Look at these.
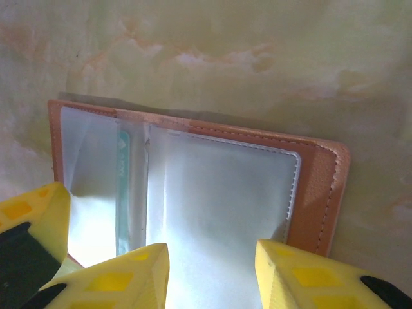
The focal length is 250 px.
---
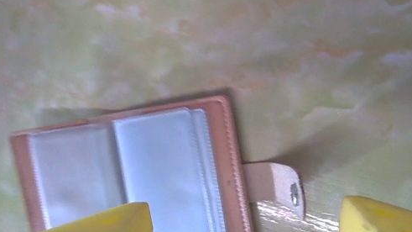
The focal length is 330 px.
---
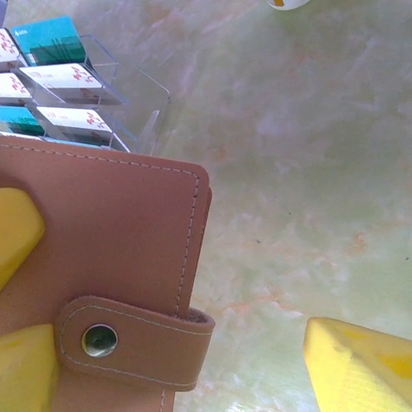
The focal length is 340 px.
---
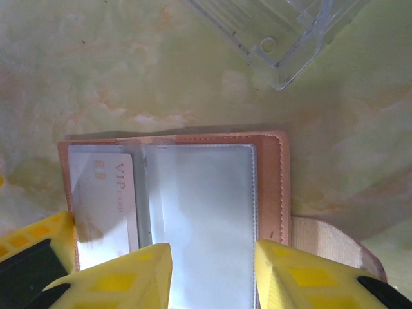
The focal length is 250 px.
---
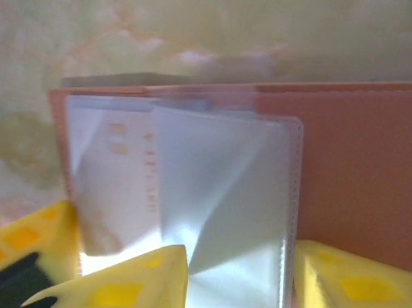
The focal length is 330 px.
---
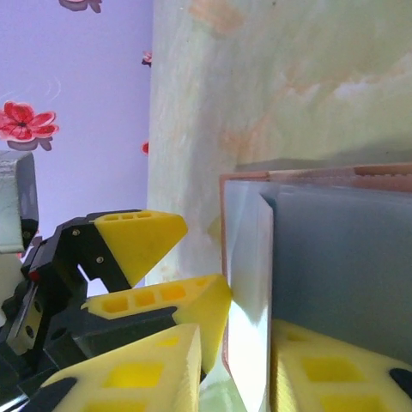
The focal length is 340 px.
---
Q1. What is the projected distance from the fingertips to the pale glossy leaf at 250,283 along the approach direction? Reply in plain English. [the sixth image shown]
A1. Something like 4.2 cm.

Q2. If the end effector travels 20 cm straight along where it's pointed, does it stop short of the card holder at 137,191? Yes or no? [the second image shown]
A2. no

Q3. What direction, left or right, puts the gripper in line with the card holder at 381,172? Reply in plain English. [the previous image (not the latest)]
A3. Confirmed: right.

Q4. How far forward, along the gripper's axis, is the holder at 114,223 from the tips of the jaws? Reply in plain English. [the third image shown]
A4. 1.3 cm along the approach axis.

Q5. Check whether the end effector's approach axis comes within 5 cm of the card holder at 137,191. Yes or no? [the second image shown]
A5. no

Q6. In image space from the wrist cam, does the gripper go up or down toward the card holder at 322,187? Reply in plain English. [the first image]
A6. Camera frame says up.

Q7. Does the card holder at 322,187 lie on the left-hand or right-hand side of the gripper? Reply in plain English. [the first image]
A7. From what I can see, right.

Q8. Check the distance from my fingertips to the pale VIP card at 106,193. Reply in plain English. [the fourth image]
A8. My estimate: 9.5 cm.

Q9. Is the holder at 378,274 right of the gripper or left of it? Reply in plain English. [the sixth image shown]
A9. I'd say right.

